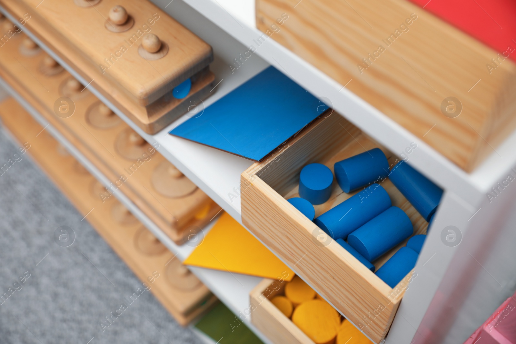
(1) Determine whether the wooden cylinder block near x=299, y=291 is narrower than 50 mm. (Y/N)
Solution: Y
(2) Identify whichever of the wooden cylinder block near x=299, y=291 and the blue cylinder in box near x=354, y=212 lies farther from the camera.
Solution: The wooden cylinder block
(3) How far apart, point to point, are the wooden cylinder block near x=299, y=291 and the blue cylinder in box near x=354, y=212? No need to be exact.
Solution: 14 cm
